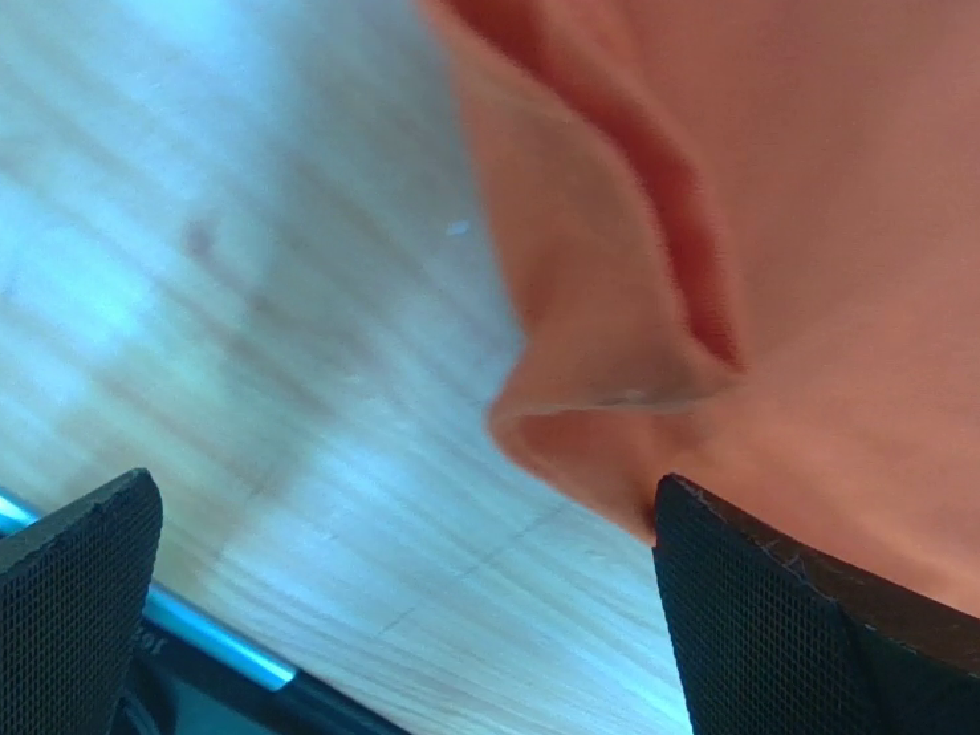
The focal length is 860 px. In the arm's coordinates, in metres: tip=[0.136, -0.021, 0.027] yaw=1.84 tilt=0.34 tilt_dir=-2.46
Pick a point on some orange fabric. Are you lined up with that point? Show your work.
Orange fabric: pixel (853, 117)
Spot straight below the gripper: (421, 415)
Error right in the image ≈ 0.063 m
Error up in the image ≈ 0.063 m
Image right, in the arm's axes = (cos(yaw), sin(yaw)) = (cos(1.84), sin(1.84)) = (-0.266, 0.964)
Image up, in the arm's axes = (-sin(yaw), cos(yaw)) = (-0.964, -0.266)
Move = error right × image right + error up × image up = 0.063 × (-0.266, 0.964) + 0.063 × (-0.964, -0.266) = (-0.077, 0.044) m
Target = tip + move = (0.136, -0.021) + (-0.077, 0.044) = (0.059, 0.023) m
Distance to move = √((-0.077)² + 0.044²) = 0.089 m
Lined up (within 0.02 m)? 0.089 ≥ 0.02, so no
